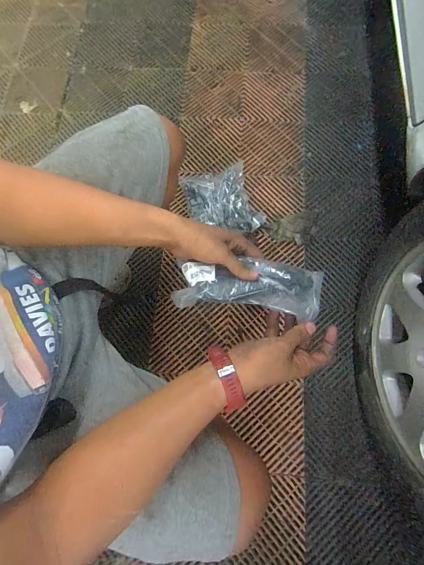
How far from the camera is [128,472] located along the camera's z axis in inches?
10.62

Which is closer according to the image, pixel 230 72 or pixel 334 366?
pixel 334 366

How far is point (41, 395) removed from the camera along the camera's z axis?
0.963 ft

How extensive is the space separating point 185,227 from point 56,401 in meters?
0.287

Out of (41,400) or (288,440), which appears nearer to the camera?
(41,400)

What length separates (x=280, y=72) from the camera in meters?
0.919

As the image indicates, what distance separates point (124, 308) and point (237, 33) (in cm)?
104.3

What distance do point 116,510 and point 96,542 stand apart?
26mm

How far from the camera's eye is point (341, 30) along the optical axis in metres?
0.958

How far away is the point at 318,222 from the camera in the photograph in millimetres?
787

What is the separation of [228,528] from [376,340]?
49.5 centimetres

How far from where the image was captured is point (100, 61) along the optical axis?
3.149 ft

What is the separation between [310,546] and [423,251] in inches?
26.06

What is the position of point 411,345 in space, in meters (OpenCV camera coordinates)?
(0.372, 0.118, 0.507)

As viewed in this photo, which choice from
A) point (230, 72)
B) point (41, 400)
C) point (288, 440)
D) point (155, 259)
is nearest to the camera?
point (41, 400)

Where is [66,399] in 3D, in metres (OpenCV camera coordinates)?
(-0.195, 0.157, 0.365)

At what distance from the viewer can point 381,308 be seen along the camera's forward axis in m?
0.607

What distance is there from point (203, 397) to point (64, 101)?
107.1 centimetres

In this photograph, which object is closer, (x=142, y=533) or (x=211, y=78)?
(x=142, y=533)

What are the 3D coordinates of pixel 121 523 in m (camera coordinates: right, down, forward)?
(-0.085, 0.227, 0.256)

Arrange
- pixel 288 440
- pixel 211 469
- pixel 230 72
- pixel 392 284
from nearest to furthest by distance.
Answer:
pixel 211 469, pixel 392 284, pixel 288 440, pixel 230 72

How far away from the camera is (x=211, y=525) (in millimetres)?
307

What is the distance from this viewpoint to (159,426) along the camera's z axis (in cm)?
29.8
